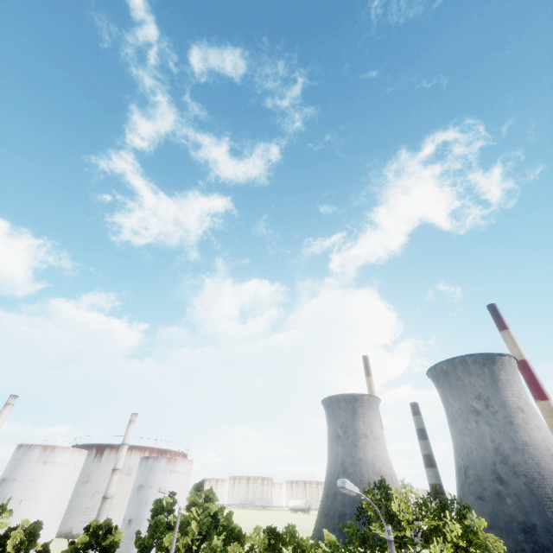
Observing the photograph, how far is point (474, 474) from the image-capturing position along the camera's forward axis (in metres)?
67.1

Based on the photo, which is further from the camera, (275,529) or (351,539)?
(275,529)

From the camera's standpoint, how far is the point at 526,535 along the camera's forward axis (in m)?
54.4

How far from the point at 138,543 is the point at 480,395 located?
82717 millimetres

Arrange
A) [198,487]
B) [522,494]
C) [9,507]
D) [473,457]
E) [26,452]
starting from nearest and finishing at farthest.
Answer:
1. [198,487]
2. [9,507]
3. [26,452]
4. [522,494]
5. [473,457]

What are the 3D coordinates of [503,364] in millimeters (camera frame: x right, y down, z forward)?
(63677, 24622, 77625)

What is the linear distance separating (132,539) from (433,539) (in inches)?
2795

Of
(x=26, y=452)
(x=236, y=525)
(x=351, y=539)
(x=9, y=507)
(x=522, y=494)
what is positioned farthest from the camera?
(x=522, y=494)

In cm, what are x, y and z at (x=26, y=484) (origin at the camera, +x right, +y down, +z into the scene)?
(-4653, 3866, 5144)

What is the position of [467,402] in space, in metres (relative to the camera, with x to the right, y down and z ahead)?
(52.48, 34.47, 75.81)

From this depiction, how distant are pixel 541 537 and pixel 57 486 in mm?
94162

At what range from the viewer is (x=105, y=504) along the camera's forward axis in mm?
56281

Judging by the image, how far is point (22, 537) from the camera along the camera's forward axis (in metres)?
30.1

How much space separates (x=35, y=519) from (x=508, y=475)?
96.5 metres

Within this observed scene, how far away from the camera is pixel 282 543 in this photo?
23297 mm

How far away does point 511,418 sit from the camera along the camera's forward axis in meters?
69.1

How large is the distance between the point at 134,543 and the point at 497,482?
74700 millimetres

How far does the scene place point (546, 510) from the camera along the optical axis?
55719 mm

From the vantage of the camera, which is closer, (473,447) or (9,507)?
(9,507)

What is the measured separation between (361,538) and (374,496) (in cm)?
274

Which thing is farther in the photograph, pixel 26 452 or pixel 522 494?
pixel 522 494

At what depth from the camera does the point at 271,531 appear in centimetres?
2330

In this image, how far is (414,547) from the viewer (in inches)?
542
